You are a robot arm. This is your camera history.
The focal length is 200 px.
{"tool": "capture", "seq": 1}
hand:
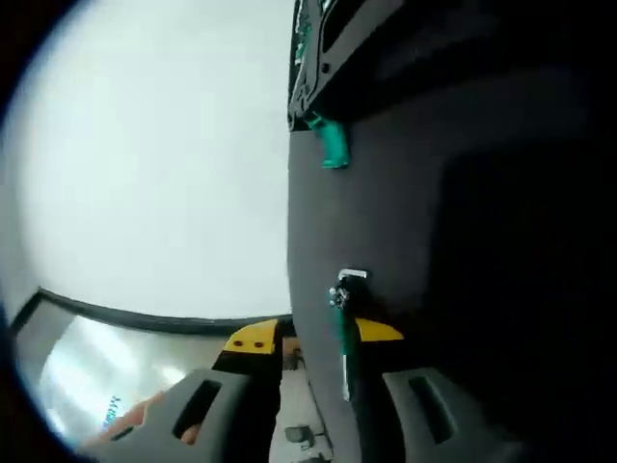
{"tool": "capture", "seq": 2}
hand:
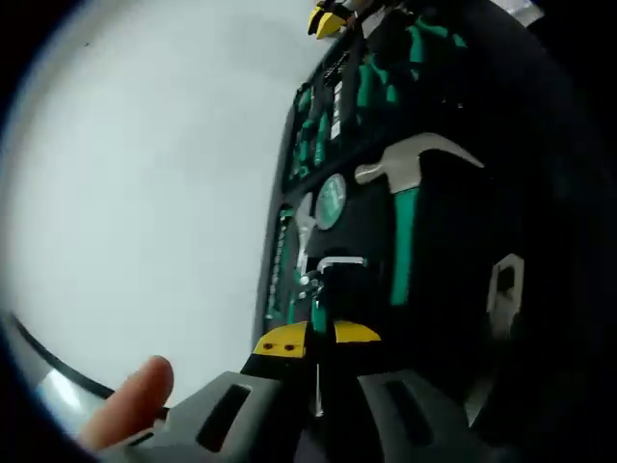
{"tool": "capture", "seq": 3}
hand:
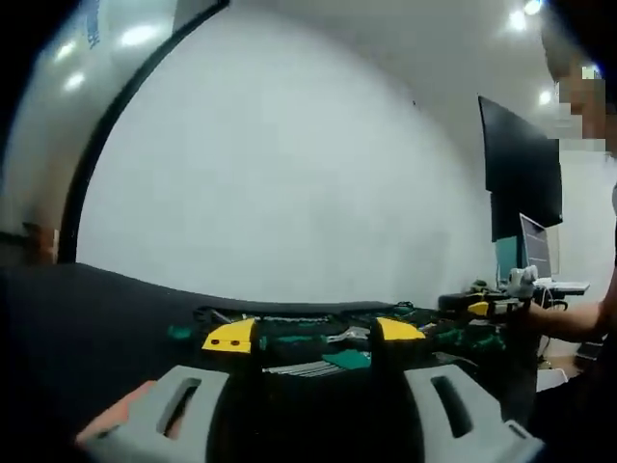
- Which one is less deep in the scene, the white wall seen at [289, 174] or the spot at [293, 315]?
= spot at [293, 315]
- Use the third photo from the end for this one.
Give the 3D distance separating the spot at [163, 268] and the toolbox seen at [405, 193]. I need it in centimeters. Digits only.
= 61.7
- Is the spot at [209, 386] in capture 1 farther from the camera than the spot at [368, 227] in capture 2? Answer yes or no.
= No.
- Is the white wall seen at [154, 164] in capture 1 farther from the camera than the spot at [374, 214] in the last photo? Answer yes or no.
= No.
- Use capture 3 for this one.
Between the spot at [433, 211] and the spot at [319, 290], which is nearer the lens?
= spot at [319, 290]
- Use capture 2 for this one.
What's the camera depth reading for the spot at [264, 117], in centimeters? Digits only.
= 64.0
